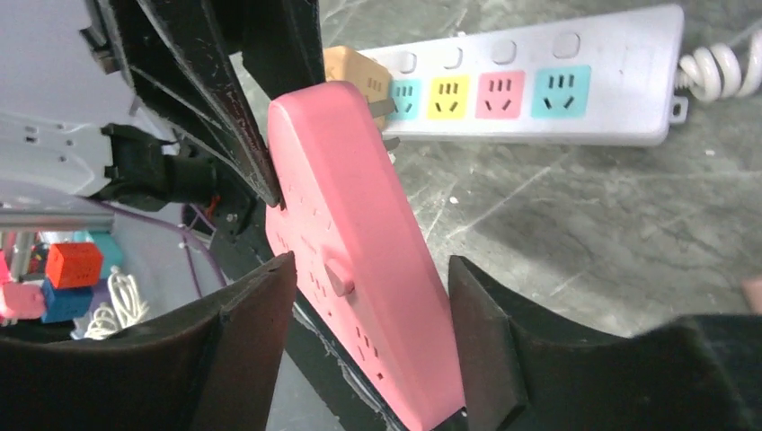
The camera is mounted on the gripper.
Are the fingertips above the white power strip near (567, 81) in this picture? No
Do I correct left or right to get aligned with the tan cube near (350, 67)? Left
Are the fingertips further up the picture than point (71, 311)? Yes
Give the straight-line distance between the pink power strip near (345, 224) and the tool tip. About 0.024 m
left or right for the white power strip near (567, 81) Right
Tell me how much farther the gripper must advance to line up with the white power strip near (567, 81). About 0.149 m
